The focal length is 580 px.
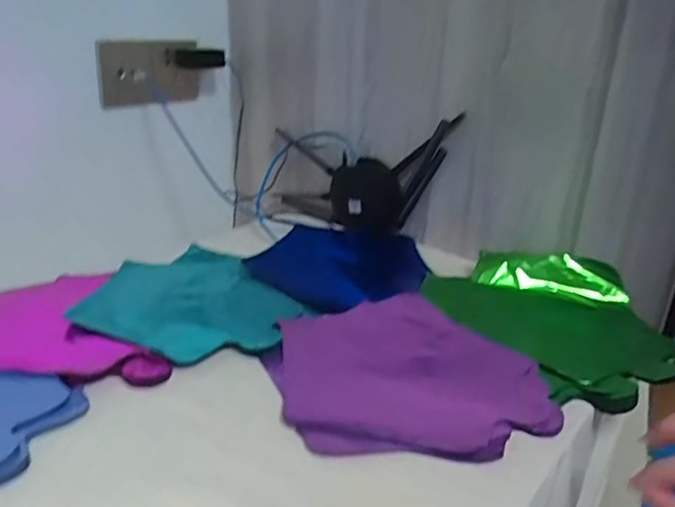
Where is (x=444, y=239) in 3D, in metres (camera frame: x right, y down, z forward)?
(0.158, -0.021, 0.864)

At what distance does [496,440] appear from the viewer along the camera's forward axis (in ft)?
1.56

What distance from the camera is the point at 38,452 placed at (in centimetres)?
44.5

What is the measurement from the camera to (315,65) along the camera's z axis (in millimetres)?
887

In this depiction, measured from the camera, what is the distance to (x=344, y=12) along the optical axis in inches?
32.10

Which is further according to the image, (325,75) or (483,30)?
(325,75)

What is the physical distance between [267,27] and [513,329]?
58.5 cm

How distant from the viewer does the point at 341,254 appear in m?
0.80

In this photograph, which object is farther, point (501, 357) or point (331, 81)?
point (331, 81)

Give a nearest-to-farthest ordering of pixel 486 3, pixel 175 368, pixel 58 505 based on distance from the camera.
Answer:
pixel 58 505 → pixel 175 368 → pixel 486 3

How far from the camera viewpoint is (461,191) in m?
0.85

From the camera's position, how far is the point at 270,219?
2.835 ft

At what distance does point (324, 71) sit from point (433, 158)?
235 millimetres

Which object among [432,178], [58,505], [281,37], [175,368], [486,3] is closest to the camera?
[58,505]

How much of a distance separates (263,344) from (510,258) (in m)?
0.34

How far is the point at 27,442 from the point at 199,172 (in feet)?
1.65

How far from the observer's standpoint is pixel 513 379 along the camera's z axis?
0.55 m

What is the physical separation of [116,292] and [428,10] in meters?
0.52

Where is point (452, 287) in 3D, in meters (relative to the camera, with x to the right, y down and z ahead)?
(0.145, 0.042, 0.736)

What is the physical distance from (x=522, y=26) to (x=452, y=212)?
330 millimetres

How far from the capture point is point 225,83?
38.58 inches

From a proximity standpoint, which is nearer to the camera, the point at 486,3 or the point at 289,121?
the point at 486,3

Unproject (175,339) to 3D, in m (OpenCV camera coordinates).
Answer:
(-0.162, 0.086, 0.584)
